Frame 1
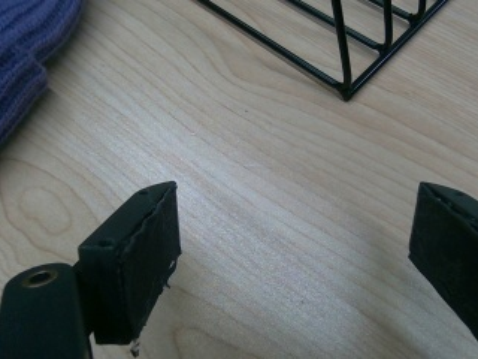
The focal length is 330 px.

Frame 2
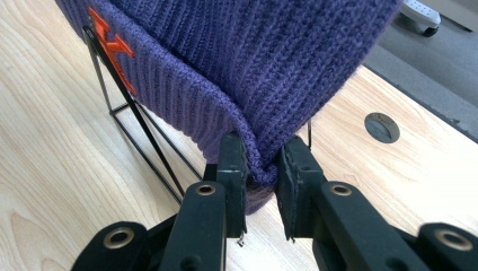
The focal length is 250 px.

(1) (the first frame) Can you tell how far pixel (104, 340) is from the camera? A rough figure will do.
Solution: ~67 mm
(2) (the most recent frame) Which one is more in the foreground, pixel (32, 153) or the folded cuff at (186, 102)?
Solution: The folded cuff at (186, 102)
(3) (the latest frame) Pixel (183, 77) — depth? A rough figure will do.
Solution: ~91 mm
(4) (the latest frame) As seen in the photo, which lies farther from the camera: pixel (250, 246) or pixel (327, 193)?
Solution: Pixel (250, 246)
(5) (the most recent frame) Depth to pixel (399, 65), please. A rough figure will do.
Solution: ~1288 mm
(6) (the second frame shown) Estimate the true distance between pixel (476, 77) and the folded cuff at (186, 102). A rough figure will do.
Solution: ~1793 mm
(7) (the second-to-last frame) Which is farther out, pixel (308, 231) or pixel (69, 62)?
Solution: Pixel (69, 62)
